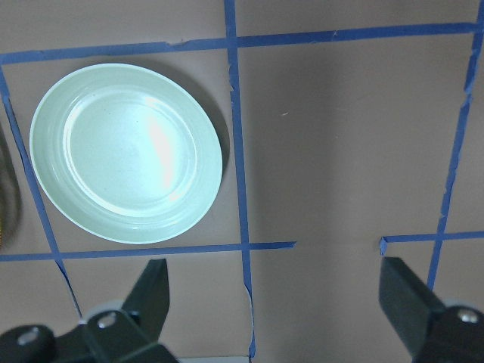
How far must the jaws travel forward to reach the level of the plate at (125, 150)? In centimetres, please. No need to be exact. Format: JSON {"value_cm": 23}
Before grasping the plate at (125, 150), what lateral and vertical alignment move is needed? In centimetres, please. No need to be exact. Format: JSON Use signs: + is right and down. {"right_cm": -15, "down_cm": -2}
